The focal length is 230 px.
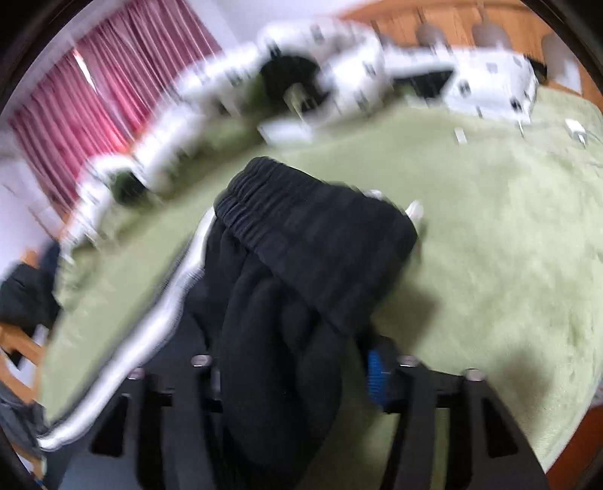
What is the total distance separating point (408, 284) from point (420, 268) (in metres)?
0.015

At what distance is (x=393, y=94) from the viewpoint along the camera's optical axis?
0.442m

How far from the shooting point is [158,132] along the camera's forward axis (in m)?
0.433

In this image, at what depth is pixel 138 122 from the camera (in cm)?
149.6

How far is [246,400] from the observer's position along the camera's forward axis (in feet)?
0.254

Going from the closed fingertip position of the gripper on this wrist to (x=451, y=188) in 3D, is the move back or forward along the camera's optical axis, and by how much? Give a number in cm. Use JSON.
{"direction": "forward", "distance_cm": 5.3}

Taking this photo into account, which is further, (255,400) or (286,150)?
(286,150)

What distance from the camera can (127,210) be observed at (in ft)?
1.840

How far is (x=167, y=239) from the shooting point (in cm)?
39.0

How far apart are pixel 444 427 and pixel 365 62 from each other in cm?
55.4

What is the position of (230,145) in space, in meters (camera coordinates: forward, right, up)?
(0.493, -0.182, 0.268)

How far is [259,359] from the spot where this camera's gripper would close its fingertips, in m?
0.044

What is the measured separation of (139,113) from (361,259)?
2.504 m

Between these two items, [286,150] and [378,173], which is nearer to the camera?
[378,173]

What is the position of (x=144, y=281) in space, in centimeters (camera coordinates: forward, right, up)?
(32.7, -27.9, -4.3)

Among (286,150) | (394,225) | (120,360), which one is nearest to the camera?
(394,225)

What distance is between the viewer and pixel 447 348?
0.104 m

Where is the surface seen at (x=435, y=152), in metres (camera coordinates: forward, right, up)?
(0.231, 0.157, 0.126)

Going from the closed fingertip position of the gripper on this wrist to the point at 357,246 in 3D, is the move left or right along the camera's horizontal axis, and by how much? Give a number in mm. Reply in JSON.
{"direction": "right", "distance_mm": 21}

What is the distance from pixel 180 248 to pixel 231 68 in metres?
0.392

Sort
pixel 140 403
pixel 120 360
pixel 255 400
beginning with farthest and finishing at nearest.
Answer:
pixel 120 360 → pixel 255 400 → pixel 140 403

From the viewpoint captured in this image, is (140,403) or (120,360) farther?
(120,360)

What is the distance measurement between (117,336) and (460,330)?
0.422 metres

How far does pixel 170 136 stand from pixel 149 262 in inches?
11.65

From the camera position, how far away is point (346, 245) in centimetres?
10.2

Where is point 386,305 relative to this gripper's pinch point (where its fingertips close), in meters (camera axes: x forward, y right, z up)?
(0.010, 0.050, 0.005)

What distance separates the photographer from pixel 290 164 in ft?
1.200
